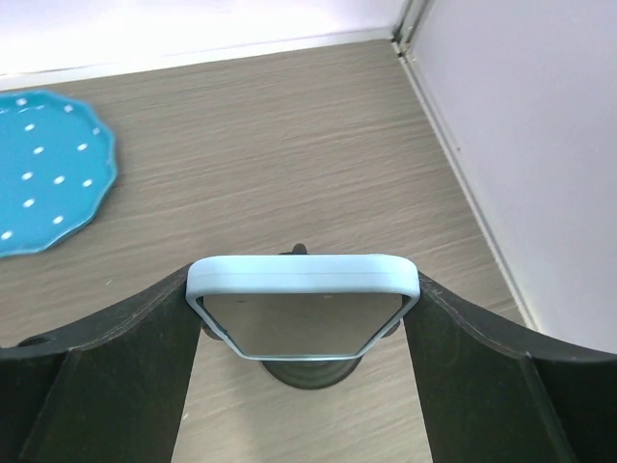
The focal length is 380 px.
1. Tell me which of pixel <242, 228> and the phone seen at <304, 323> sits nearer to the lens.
phone seen at <304, 323>
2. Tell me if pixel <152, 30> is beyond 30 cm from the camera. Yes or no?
Yes
